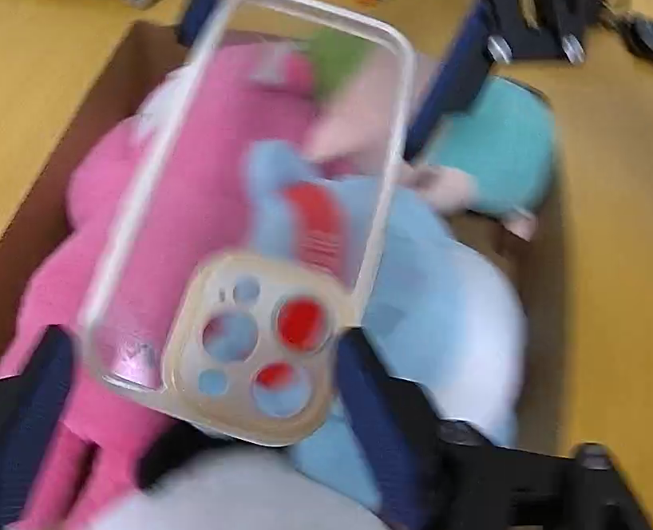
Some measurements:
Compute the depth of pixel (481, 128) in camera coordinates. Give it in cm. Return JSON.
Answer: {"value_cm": 31.5}
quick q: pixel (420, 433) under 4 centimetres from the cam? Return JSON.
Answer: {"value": false}
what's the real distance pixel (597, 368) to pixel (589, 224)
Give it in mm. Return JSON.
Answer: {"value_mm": 131}
